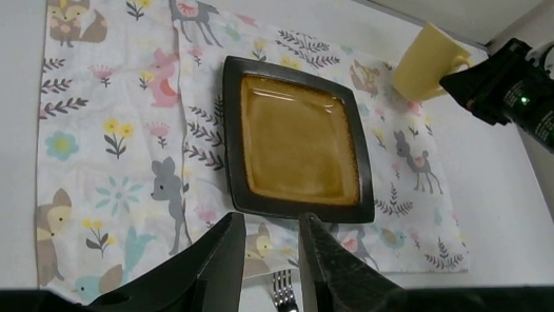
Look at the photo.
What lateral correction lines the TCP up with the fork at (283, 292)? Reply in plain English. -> About 0.005 m to the right.
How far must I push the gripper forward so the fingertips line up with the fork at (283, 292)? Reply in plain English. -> Still 0.091 m.
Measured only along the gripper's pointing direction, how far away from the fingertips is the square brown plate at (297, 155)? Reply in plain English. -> 0.249 m or so.
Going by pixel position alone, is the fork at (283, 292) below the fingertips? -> Yes.
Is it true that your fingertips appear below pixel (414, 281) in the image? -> No.
